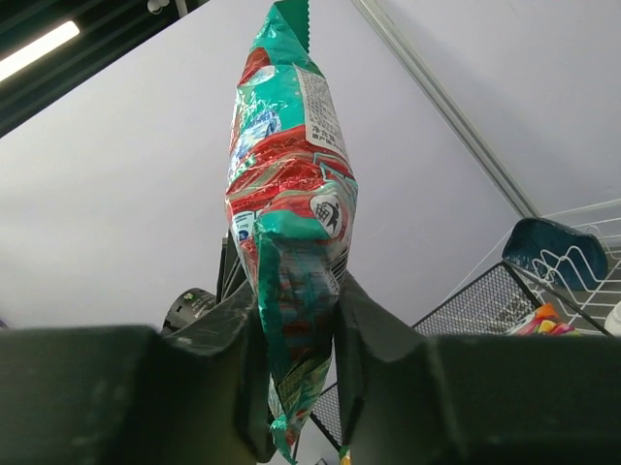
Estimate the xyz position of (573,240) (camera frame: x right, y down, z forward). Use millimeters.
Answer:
(445, 15, 639)

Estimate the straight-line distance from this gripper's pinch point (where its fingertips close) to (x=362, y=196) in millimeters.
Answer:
705

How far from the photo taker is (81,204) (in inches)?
29.92

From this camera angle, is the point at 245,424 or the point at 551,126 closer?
the point at 245,424

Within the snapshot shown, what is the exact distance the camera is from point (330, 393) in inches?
17.64

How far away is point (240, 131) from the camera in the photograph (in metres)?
0.126

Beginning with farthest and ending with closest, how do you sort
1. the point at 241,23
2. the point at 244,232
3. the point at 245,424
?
the point at 241,23, the point at 244,232, the point at 245,424

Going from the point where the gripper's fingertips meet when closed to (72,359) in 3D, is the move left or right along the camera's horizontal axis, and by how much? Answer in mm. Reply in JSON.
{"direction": "left", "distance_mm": 18}

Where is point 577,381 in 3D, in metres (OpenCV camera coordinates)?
(0.022, 0.012, 0.031)

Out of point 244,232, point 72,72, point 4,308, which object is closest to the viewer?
point 244,232

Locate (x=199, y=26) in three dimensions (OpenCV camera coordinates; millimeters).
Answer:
(-246, -449, 821)

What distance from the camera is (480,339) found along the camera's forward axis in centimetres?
3.3

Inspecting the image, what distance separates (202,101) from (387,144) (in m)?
0.417

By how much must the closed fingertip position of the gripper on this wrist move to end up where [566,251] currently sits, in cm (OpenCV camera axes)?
(44.8, 1.6, 50.9)

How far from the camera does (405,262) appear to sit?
837 mm

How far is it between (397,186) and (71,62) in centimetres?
251.4

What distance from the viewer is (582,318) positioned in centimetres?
59.0

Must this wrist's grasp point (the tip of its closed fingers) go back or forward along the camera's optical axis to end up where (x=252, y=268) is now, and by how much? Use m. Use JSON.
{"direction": "back", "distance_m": 0.052}

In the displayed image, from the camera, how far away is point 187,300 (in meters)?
0.331

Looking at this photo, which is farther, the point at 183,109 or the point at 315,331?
the point at 183,109

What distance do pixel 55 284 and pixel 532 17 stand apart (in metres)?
0.971

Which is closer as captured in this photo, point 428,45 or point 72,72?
point 428,45

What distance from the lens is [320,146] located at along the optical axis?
0.114 meters

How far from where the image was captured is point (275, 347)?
0.344ft

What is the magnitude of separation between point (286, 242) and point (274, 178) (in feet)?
0.082

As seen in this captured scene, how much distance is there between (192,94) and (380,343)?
2.766 ft

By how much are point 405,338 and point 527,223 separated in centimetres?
72.6
